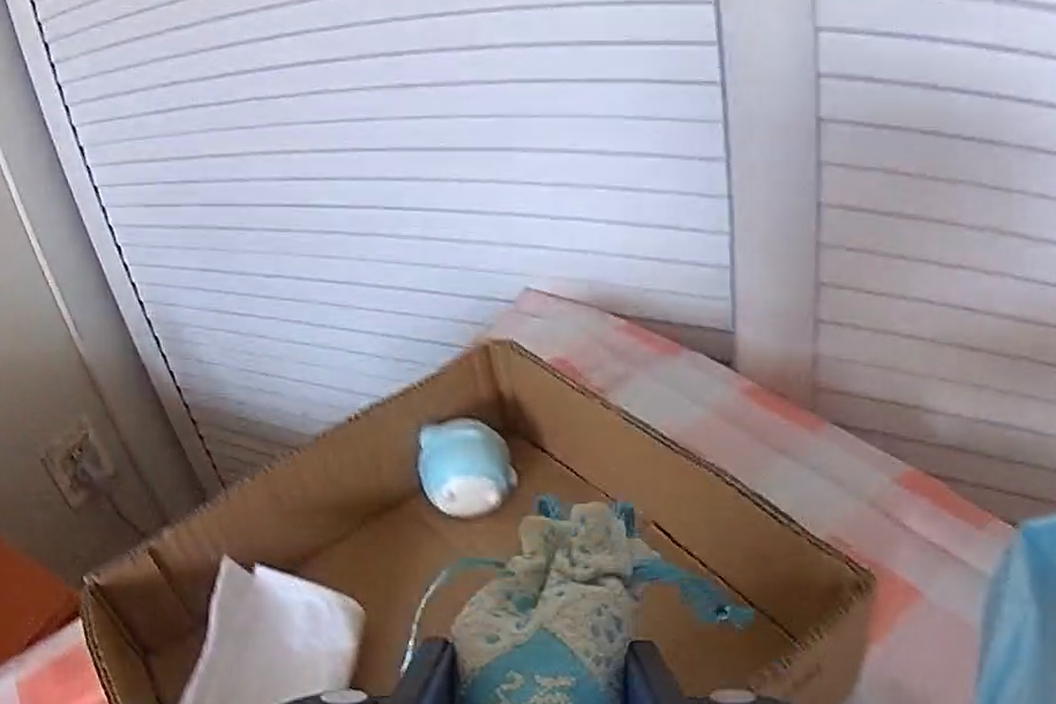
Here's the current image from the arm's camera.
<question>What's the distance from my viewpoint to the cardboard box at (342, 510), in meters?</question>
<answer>Approx. 0.442 m</answer>
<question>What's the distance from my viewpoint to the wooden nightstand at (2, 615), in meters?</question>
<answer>Approx. 0.539 m</answer>
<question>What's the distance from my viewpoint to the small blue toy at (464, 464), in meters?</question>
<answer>Approx. 0.420 m</answer>
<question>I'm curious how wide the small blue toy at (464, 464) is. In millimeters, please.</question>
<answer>Approx. 45 mm</answer>
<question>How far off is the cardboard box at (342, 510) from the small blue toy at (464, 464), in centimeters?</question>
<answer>Approx. 7.4 cm</answer>
